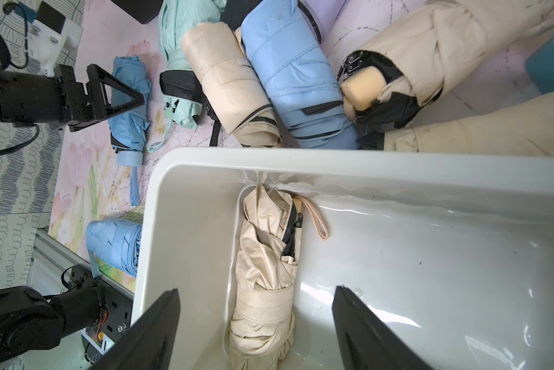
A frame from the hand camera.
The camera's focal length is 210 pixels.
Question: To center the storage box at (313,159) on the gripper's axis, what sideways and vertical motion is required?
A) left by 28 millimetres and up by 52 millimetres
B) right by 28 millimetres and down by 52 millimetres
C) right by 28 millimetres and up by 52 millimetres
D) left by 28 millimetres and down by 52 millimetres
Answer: C) right by 28 millimetres and up by 52 millimetres

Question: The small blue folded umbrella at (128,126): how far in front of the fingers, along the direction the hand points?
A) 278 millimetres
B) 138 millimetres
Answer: A) 278 millimetres

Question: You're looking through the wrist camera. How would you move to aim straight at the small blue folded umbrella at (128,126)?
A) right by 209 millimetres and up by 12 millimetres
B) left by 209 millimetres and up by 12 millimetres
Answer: B) left by 209 millimetres and up by 12 millimetres

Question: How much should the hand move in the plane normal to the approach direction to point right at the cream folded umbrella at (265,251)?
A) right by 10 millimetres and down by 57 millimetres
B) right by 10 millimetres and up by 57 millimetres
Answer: A) right by 10 millimetres and down by 57 millimetres

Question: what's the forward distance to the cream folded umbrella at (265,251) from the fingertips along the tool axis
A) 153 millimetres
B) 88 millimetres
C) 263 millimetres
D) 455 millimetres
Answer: B) 88 millimetres

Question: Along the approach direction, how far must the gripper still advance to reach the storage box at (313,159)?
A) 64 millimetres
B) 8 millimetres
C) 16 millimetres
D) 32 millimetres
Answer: D) 32 millimetres

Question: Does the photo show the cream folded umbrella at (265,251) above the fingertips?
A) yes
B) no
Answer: A) yes

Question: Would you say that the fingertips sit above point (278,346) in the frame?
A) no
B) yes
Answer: B) yes

